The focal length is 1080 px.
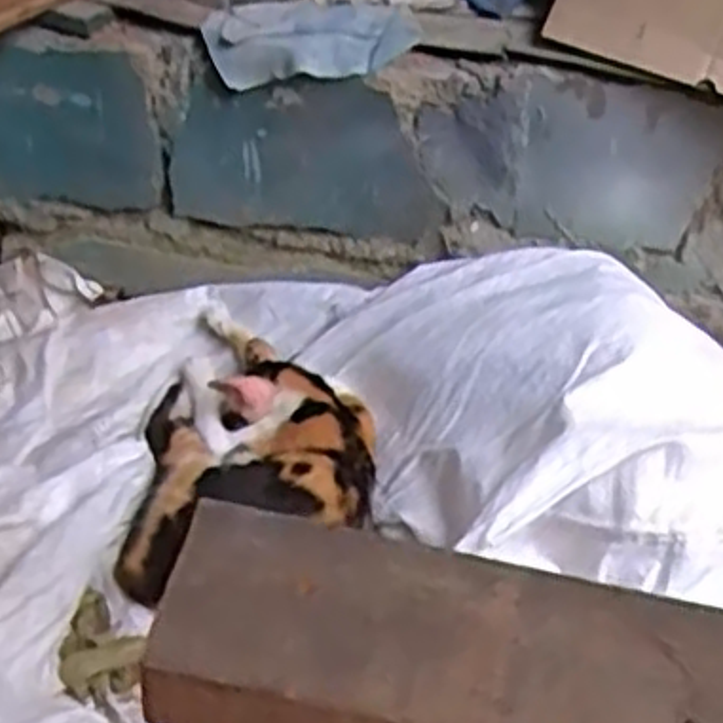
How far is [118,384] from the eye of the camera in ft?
3.93

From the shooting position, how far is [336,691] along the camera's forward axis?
285mm

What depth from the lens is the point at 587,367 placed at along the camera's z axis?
96.5 cm

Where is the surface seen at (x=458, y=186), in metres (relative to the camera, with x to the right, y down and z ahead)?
(0.101, -0.182, 1.122)

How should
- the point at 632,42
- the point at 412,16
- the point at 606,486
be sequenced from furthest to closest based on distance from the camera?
the point at 412,16
the point at 632,42
the point at 606,486

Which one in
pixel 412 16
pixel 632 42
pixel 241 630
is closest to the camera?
pixel 241 630

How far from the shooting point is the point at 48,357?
121.9 centimetres

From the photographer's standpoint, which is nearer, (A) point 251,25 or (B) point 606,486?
(B) point 606,486

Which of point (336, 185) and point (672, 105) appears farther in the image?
point (336, 185)

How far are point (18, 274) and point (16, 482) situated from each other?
353 mm

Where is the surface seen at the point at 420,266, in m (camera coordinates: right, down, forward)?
(0.063, -0.102, 1.159)

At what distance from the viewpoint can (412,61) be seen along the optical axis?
1.07 metres

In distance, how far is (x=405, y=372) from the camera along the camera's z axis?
3.535 ft

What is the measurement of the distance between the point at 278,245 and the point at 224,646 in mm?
951

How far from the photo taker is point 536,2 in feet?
3.51

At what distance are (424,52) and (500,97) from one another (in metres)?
0.09

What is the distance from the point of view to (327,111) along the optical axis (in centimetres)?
110.2

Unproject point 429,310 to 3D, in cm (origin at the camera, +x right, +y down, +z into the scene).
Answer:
(7.0, -5.3, 110.6)

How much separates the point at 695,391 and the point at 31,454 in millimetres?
652

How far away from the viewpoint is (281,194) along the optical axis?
1.18 metres

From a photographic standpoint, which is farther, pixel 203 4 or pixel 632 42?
pixel 203 4

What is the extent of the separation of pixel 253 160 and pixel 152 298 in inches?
8.36

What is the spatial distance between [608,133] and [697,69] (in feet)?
0.36
